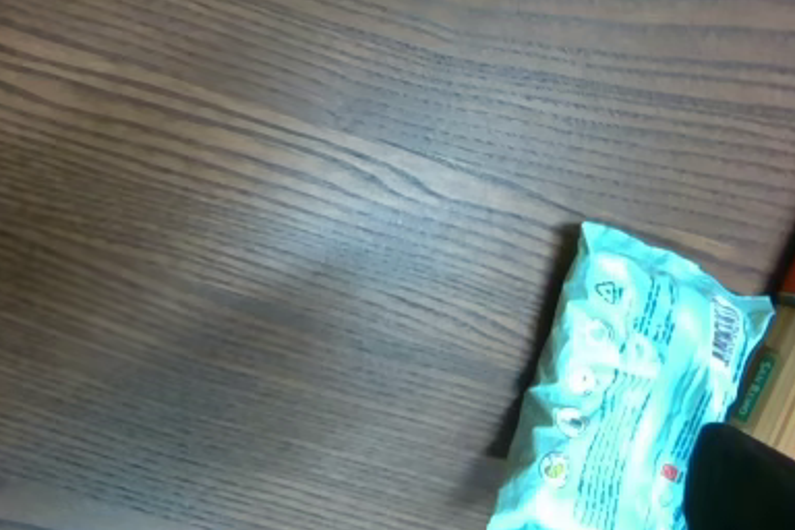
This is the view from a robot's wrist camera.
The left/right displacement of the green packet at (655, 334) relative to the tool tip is 5 inches right.
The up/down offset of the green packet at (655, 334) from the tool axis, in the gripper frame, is 3 inches down.
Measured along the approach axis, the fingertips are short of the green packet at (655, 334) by 5 inches.
